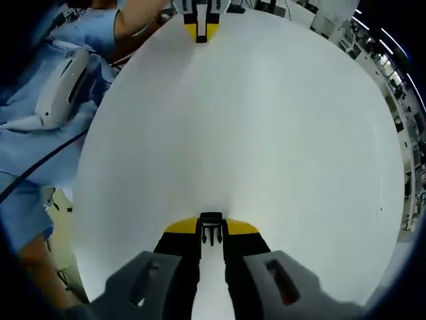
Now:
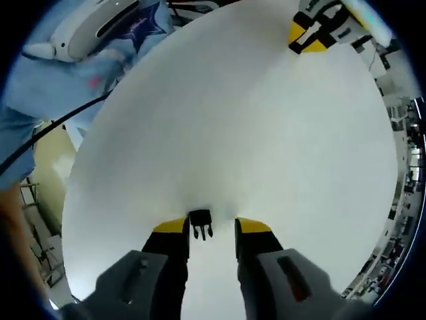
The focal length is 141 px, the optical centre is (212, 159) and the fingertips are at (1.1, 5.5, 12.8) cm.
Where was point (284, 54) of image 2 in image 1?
[194, 49]
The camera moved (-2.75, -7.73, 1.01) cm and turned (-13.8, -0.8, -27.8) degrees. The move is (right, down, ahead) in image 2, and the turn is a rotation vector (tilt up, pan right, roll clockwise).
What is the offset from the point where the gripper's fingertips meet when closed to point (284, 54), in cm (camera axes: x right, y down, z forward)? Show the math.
Same point in image 1: (194, 49)
Lens distortion: too large to triangulate
Estimated depth: about 13.3 cm
Right of the camera: about 9.8 cm
Down from the camera: about -14.4 cm
From the fingertips = (right, down, depth) - fingertips = (9.8, -14.4, 13.3) - (1.1, 5.5, 12.8) = (8.7, -19.9, 0.5) cm
Between the fingers? no
